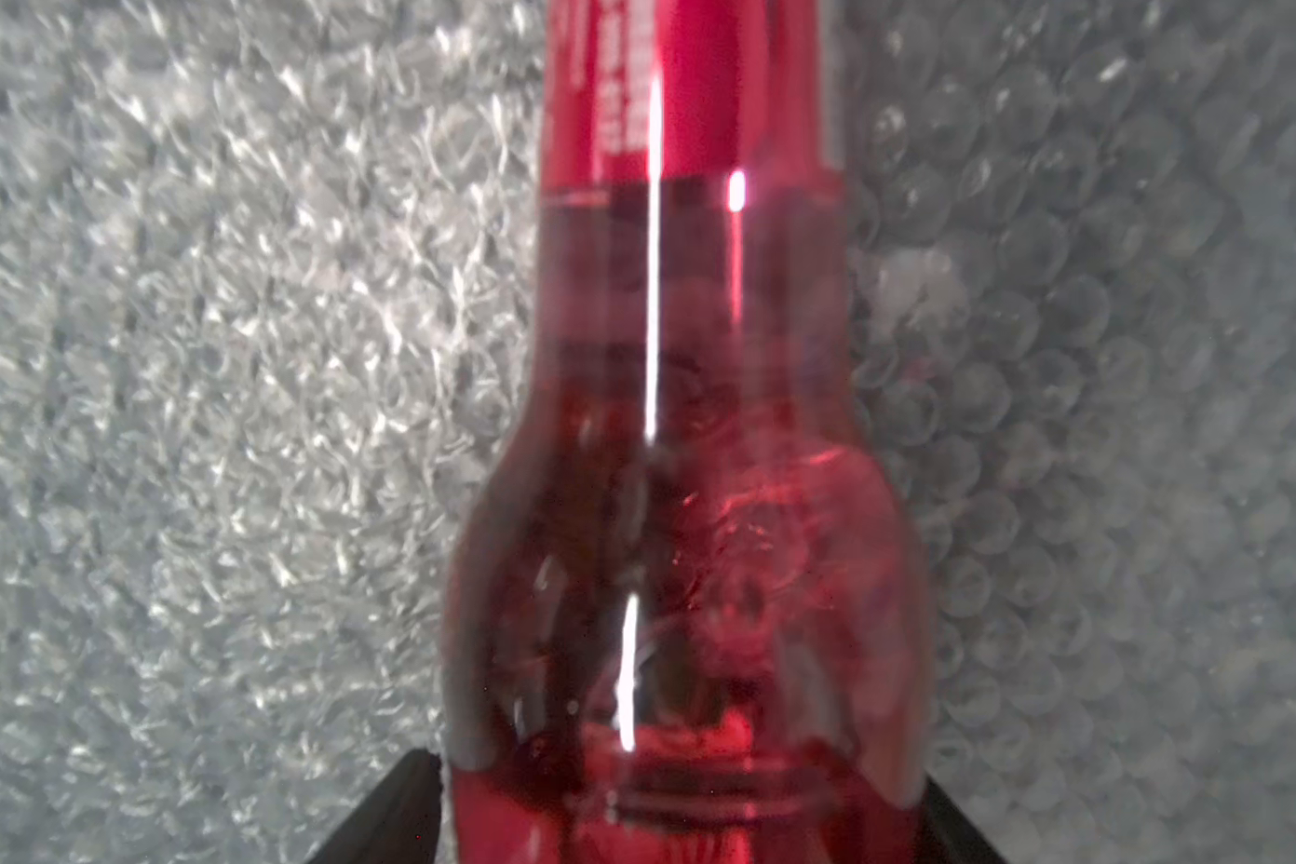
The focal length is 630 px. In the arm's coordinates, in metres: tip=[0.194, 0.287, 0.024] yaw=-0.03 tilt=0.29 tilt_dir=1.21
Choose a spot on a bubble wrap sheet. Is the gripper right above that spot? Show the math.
Bubble wrap sheet: pixel (165, 93)
Where the gripper would land: (655, 713)
Offset right in the image ≈ -0.069 m
Offset up in the image ≈ 0.092 m
Image right, in the arm's axes = (cos(yaw), sin(yaw)) = (cos(-0.03), sin(-0.03)) = (1.000, -0.030)
Image up, in the arm's axes = (-sin(yaw), cos(yaw)) = (0.030, 1.000)
Move = offset right × image right + offset up × image up = -0.069 × (1.000, -0.030) + 0.092 × (0.030, 1.000) = (-0.066, 0.094) m
New position = tip + move = (0.194, 0.287) + (-0.066, 0.094) = (0.128, 0.381) m
Length of the move = √((-0.066)² + 0.094²) = 0.115 m
Lined up (within 0.02 m)? 0.115 ≥ 0.02, so no
